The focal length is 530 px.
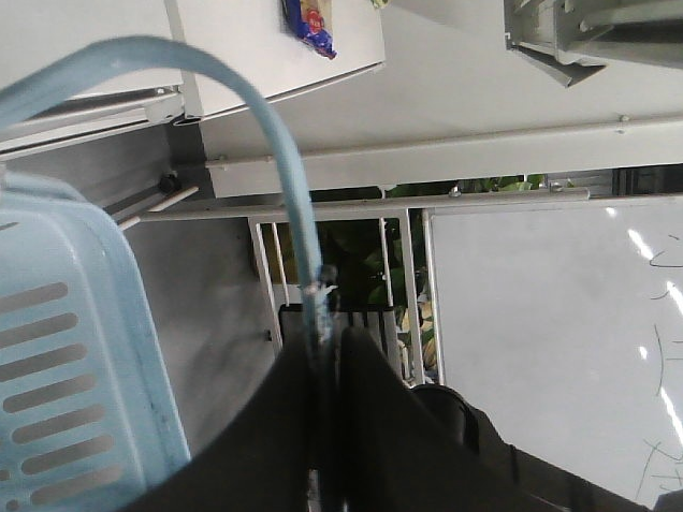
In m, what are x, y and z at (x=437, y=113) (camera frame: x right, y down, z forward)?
(0.226, -0.337, 1.247)

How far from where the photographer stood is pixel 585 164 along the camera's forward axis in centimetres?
122.8

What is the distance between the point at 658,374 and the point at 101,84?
3.899ft

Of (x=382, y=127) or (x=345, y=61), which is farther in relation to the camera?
(x=382, y=127)

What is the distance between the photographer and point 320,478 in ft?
0.317

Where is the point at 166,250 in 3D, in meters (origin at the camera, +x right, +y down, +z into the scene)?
(-0.477, -0.015, 1.449)

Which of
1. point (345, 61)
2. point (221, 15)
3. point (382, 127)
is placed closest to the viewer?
point (221, 15)

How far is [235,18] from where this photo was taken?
50.9 centimetres

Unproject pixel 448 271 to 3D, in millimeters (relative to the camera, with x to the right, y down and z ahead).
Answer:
(242, 34, 1217)

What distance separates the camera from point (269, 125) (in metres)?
0.099

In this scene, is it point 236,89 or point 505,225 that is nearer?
point 236,89

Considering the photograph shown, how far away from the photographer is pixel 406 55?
1201 millimetres

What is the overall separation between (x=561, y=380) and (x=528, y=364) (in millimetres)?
75

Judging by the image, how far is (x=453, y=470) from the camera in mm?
69

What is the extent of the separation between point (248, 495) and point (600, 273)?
114.9 centimetres

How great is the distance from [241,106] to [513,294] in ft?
2.745

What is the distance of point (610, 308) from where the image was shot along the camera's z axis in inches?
43.54

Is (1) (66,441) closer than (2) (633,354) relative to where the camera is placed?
Yes

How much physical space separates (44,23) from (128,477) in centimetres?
24.9

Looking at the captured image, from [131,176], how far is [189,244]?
0.305 m

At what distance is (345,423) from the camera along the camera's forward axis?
0.316ft

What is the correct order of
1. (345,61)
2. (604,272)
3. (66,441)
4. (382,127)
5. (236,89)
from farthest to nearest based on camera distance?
1. (382,127)
2. (604,272)
3. (345,61)
4. (66,441)
5. (236,89)

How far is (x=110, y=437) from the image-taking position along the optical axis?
276 millimetres
